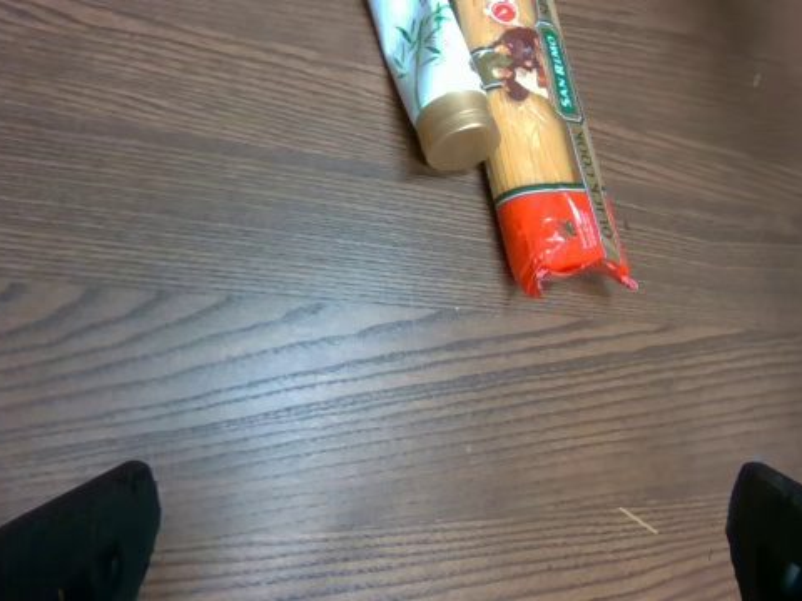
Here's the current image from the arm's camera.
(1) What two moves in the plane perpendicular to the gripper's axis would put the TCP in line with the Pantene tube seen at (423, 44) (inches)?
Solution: Move the gripper 0.3 in to the left and 2.7 in up.
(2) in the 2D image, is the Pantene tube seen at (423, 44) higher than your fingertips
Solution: Yes.
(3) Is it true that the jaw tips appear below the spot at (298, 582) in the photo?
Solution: No.
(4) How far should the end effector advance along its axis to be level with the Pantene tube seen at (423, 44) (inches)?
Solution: About 11.7 in along the axis.
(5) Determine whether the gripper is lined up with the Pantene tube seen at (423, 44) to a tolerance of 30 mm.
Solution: No
